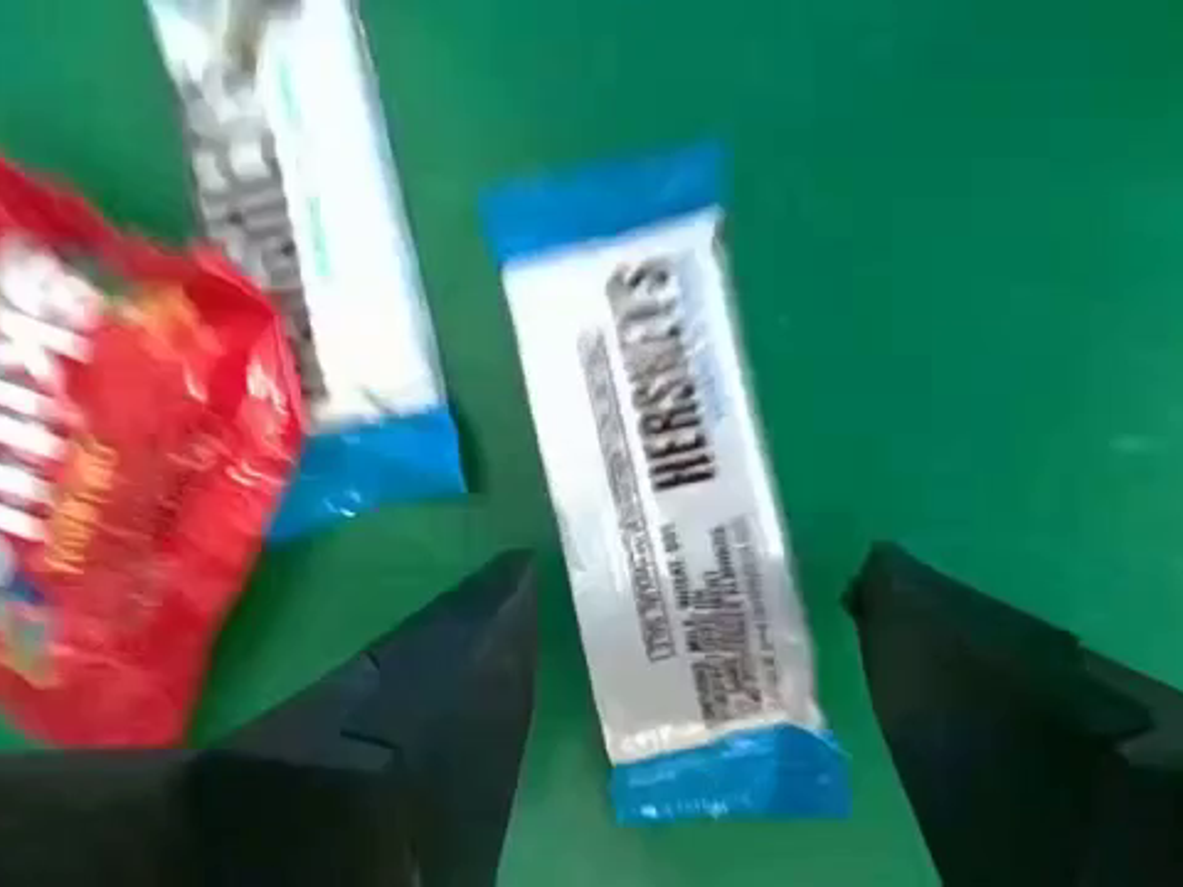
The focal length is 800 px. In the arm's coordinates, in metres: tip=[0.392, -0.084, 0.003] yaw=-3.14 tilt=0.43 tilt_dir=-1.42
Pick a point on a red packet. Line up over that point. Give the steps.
Red packet: at (38, 481)
Spot straight below the gripper: (704, 575)
Error right in the picture ~ -0.089 m
Error up in the picture ~ 0.013 m
Picture right, in the arm's axes = (cos(yaw), sin(yaw)) = (cos(-3.14), sin(-3.14)) = (-1.000, -0.002)
Picture up, in the arm's axes = (-sin(yaw), cos(yaw)) = (0.002, -1.000)
Move = error right * picture right + error up * picture up = -0.089 * (-1.000, -0.002) + 0.013 * (0.002, -1.000) = (0.089, -0.013) m
Target = tip + move = (0.392, -0.084) + (0.089, -0.013) = (0.481, -0.097) m
Length of the move = sqrt(0.089**2 + (-0.013)**2) = 0.090 m
Lined up to begin with (within 0.02 m)? 0.090 >= 0.02, so no
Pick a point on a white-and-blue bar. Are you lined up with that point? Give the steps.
White-and-blue bar: at (671, 548)
Spot straight below the gripper: (704, 575)
Error right in the picture ~ -0.004 m
Error up in the picture ~ 0.004 m
Picture right, in the arm's axes = (cos(yaw), sin(yaw)) = (cos(-3.14), sin(-3.14)) = (-1.000, -0.002)
Picture up, in the arm's axes = (-sin(yaw), cos(yaw)) = (0.002, -1.000)
Move = error right * picture right + error up * picture up = -0.004 * (-1.000, -0.002) + 0.004 * (0.002, -1.000) = (0.004, -0.004) m
Target = tip + move = (0.392, -0.084) + (0.004, -0.004) = (0.396, -0.088) m
Length of the move = sqrt(0.004**2 + (-0.004)**2) = 0.006 m
Lined up (within 0.02 m)? 0.006 < 0.02, so yes
